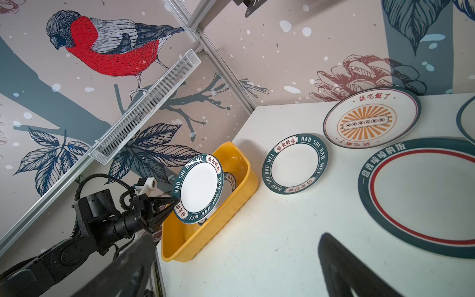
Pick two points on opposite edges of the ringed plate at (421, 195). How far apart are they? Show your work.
Real size: about 17.2 cm
Opposite edges: (416, 138), (416, 246)
Apparent size = 246 - 138 = 108 px
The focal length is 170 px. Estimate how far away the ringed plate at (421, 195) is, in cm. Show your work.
Depth = focal length * real size / apparent size = 170 * 17.2 / 108 = 27.1 cm
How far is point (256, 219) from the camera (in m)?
0.42
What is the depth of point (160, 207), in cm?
46.7
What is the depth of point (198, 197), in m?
0.46
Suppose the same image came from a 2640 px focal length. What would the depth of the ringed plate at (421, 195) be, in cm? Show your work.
Depth = focal length * real size / apparent size = 2640 * 17.2 / 108 = 420.4 cm
